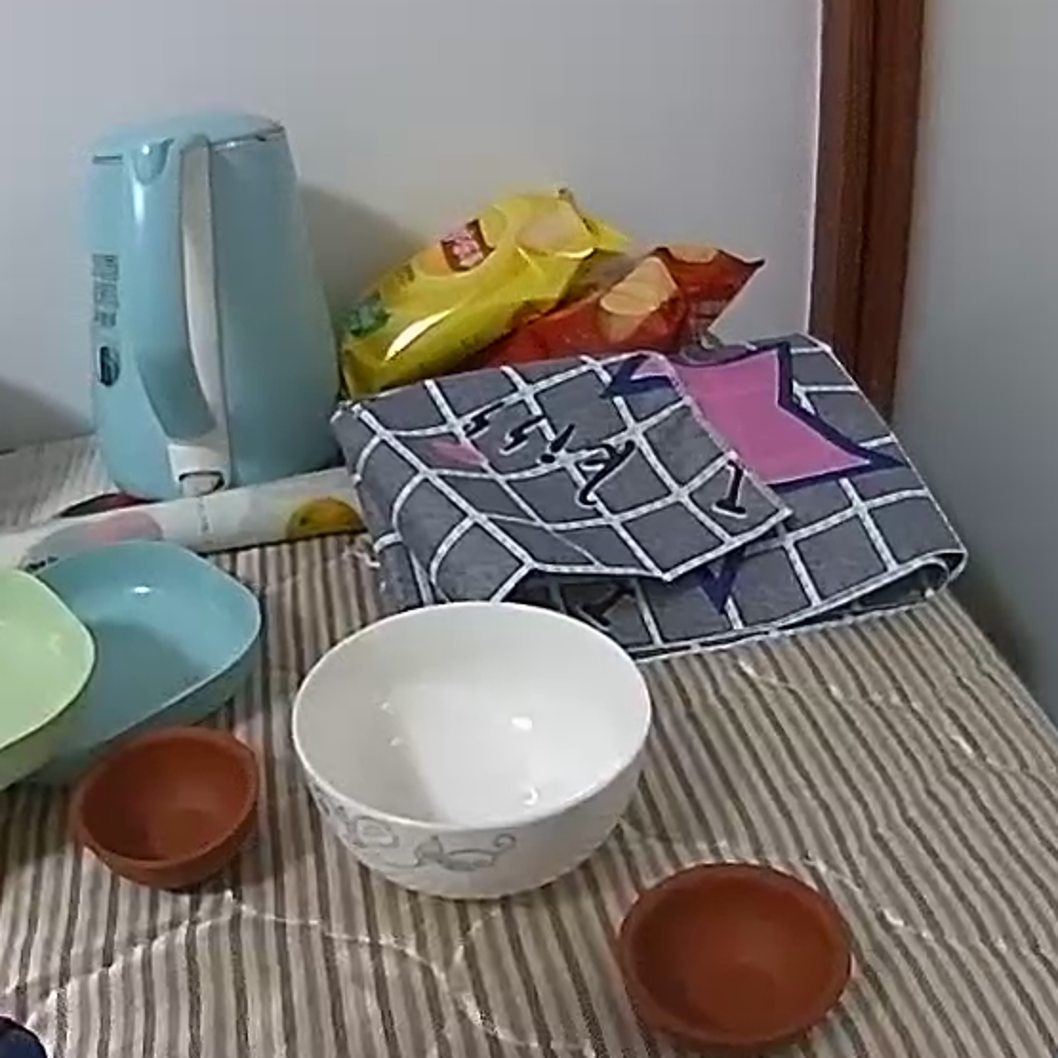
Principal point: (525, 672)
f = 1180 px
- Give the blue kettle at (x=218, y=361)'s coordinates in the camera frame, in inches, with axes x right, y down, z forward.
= (-6.7, -6.7, 22.4)
